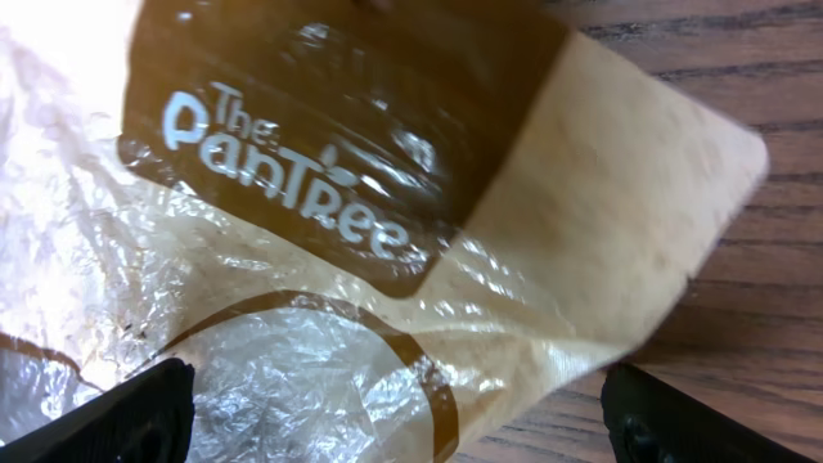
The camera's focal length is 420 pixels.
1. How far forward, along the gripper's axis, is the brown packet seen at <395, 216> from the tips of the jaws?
1.5 centimeters.
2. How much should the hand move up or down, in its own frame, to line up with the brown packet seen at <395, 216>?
Up 3.5 centimeters.
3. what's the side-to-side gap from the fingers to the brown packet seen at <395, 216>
Left 0.3 centimeters.
